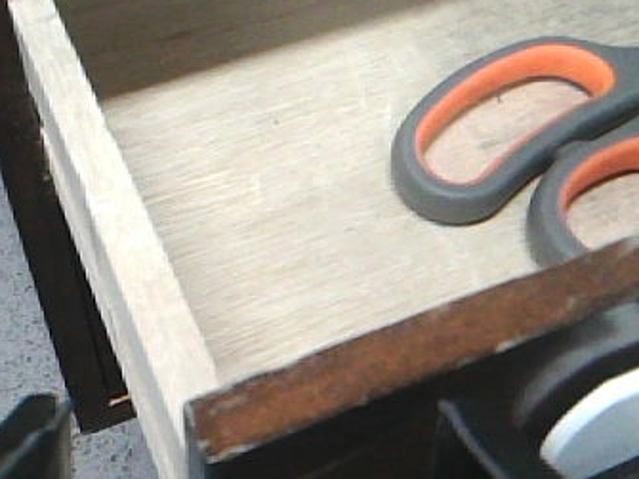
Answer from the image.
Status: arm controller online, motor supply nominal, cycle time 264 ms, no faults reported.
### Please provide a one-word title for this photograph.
Scissors

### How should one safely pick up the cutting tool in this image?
Grip it by the handles.

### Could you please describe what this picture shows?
The picture shows an open wooden drawer containing a pair of scissors with grey and orange handles, with dark parts of what appears to be a gripper at the lower edge.

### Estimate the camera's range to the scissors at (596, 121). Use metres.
0.251 m, roughly.

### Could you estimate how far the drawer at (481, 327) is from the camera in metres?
0.118 m from the camera.

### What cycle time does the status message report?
The reported cycle time is 264 ms.

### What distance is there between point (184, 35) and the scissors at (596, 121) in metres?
roughly 0.113 m

